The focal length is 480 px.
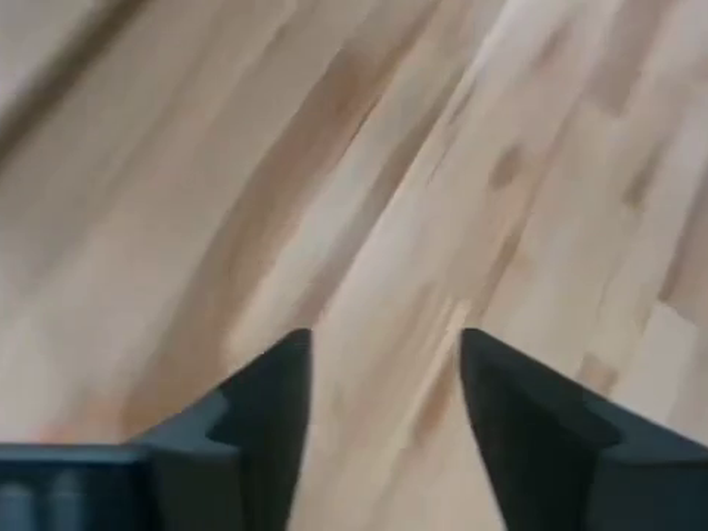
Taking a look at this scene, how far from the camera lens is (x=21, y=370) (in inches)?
10.40

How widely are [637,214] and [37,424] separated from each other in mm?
463

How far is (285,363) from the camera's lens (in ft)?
0.271

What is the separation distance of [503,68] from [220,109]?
0.787ft

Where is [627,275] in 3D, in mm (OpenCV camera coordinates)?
(224, 8, 390)

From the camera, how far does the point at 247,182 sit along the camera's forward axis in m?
0.325

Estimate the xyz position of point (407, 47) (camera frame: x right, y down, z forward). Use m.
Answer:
(0.043, -0.175, 0.386)

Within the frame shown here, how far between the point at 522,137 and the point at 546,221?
7.3 cm

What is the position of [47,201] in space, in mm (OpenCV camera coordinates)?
(-187, -39, 289)

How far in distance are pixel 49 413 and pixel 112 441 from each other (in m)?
0.038

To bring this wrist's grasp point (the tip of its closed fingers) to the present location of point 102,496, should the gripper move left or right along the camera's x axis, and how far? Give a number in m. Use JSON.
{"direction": "left", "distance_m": 0.028}

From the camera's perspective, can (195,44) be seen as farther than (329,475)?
Yes

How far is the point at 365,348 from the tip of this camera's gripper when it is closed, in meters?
0.213

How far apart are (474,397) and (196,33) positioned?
0.340m

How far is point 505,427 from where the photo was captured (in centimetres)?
8.3

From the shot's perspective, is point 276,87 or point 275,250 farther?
point 276,87

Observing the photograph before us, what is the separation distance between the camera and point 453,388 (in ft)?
1.078

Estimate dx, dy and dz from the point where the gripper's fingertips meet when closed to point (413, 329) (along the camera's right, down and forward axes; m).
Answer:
(0.032, 0.024, 0.222)

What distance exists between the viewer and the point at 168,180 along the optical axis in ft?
1.021

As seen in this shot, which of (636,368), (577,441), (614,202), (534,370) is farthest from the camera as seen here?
(614,202)

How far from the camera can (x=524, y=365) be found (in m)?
0.086

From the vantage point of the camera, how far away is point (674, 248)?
0.410m

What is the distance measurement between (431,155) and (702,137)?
0.286 meters

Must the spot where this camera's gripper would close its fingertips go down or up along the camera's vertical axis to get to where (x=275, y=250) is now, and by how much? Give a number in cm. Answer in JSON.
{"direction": "up", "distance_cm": 3.0}

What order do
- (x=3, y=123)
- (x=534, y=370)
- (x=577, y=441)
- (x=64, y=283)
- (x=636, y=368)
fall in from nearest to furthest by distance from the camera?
(x=577, y=441)
(x=534, y=370)
(x=3, y=123)
(x=64, y=283)
(x=636, y=368)

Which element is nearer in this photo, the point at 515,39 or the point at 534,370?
the point at 534,370

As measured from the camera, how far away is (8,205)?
282 mm
